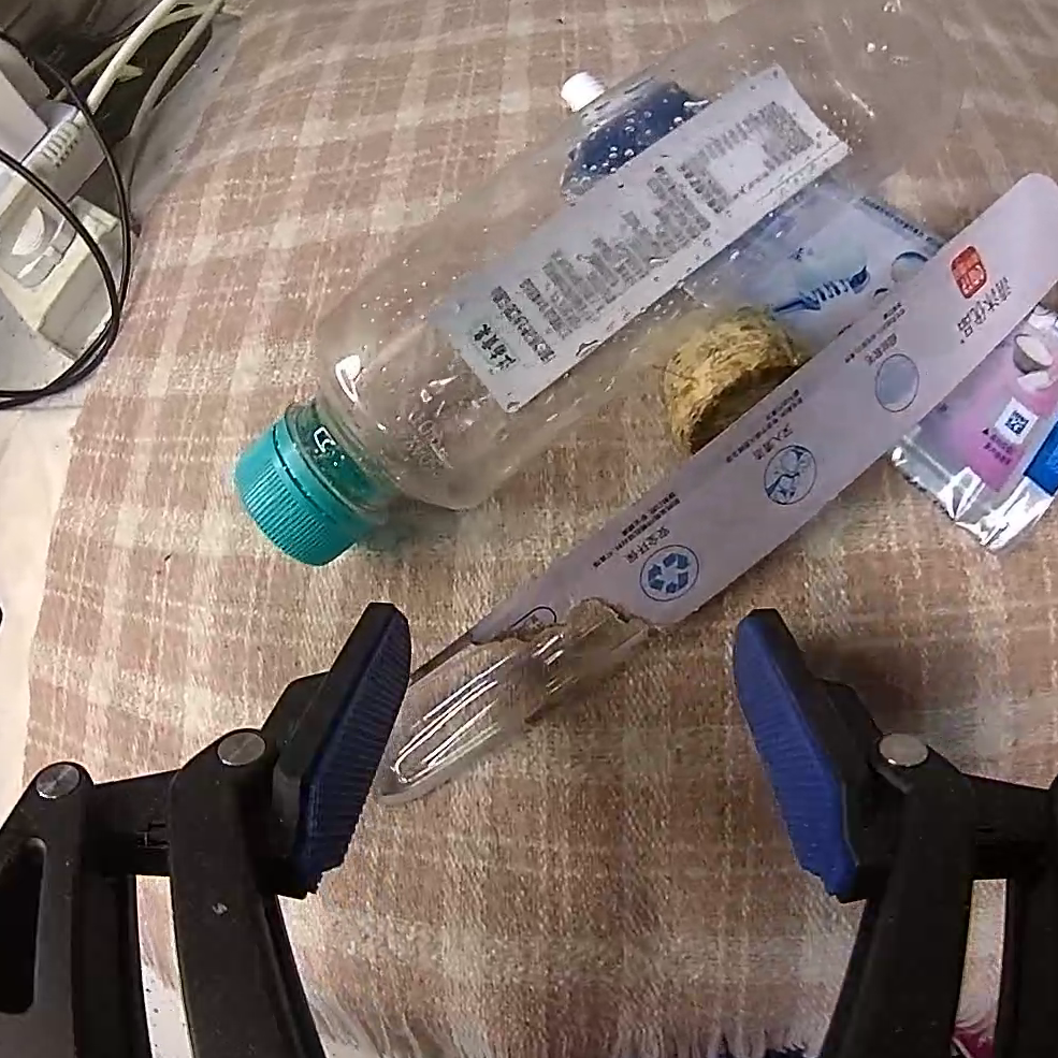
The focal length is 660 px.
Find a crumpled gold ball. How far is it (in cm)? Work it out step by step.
Location: (722, 386)
Edge pixels: (667, 416), (775, 326)
Size in the image = √((775 - 667)² + (416 - 326)²) = 141 px
Physical size ≈ 2.8 cm
Depth = focal length × physical size / size in the image = 660 × 2.8 / 141 = 13.1 cm
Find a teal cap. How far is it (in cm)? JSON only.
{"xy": [301, 492], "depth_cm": 12.3}
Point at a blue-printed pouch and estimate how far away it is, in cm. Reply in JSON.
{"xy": [823, 257], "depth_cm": 15.4}
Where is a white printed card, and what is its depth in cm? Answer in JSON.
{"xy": [792, 440], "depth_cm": 12.3}
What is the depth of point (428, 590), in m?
0.146
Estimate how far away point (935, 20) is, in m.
0.192
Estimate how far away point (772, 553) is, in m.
0.137
